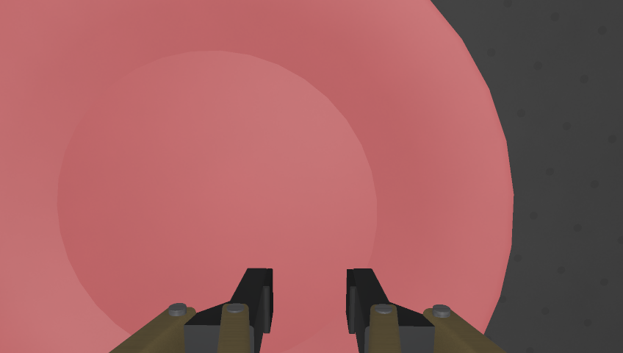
Measure the straight-line distance from the plate at column 241, row 165 to the spot at column 184, row 1.

0.071 metres.

Is the spot at column 184, row 1 at less than 0.09 metres from the camera? Reply YES or NO.

NO.

Distance between the spot at column 495, row 243 and the spot at column 218, row 275 please

0.122 metres.

Depth of the plate at column 241, row 165 from the viewer?

0.216 metres.

